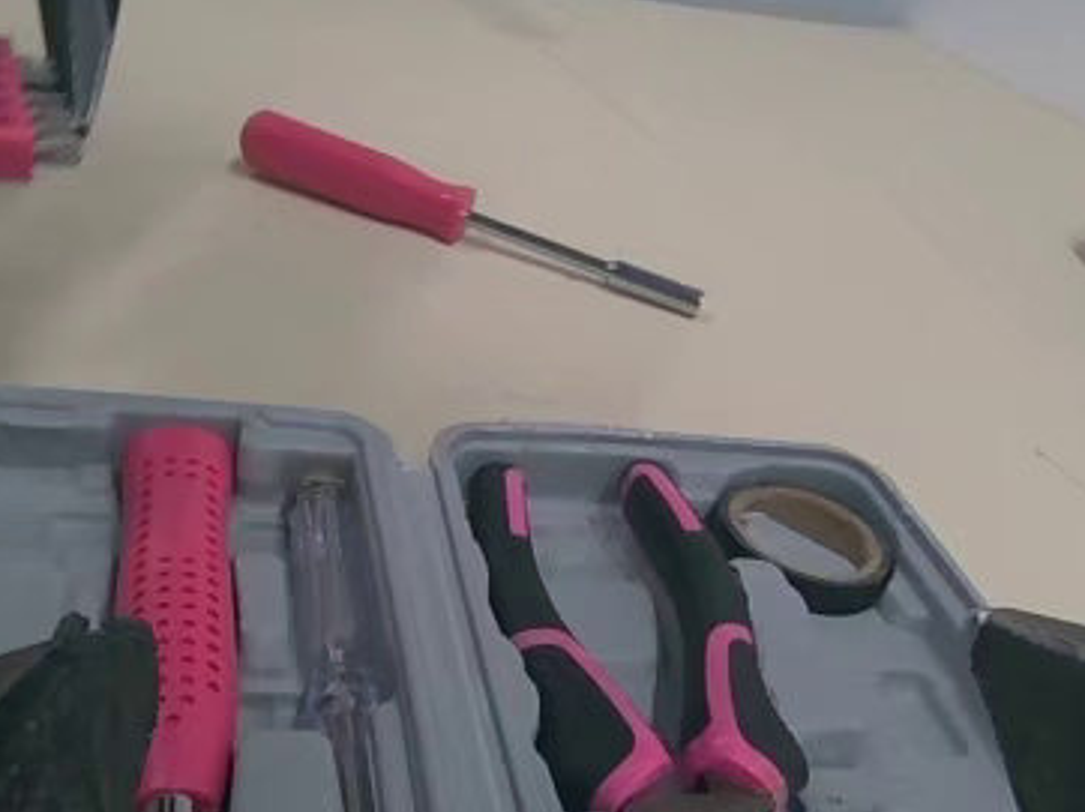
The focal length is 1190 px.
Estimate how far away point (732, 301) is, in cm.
43.1
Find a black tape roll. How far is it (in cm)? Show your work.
Position in the image: (804, 510)
Opposite edges: (729, 489), (880, 593)
Size in pixels = sqrt((880 - 729)**2 + (593 - 489)**2) = 183 px
True size ~ 4.5 cm
Depth = focal length * true size / size in pixels = 1190 * 4.5 / 183 = 29.3 cm
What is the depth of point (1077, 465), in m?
0.388
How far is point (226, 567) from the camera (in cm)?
23.2
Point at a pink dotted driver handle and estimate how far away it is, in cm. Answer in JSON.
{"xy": [178, 465], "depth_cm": 25.0}
